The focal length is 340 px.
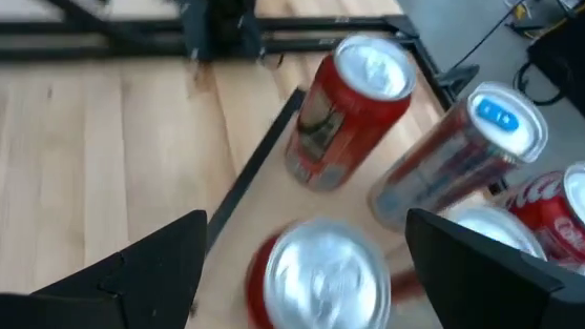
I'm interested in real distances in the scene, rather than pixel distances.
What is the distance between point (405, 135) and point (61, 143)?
0.49 metres

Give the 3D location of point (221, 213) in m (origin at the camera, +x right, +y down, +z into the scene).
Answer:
(-0.051, 0.035, 0.243)

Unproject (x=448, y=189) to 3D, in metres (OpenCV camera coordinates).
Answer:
(0.105, 0.017, 0.234)

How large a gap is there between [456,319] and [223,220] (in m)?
0.18

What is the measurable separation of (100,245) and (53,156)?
0.14m

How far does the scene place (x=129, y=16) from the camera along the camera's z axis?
54.3 centimetres

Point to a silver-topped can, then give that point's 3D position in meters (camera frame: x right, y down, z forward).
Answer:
(326, 281), at (0.014, 0.048, 0.141)

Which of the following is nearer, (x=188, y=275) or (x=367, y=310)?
(x=188, y=275)

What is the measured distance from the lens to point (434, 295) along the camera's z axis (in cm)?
9.3

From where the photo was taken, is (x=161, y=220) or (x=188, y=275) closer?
(x=188, y=275)

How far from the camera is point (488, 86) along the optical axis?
0.21 metres

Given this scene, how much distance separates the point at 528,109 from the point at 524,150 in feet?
0.10

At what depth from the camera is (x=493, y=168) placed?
0.21 metres

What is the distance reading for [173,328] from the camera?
0.08 metres

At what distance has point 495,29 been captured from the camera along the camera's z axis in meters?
2.34

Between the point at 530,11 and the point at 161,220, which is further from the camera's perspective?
the point at 530,11

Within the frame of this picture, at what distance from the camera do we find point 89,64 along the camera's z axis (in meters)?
0.49

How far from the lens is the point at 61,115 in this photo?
0.44 metres
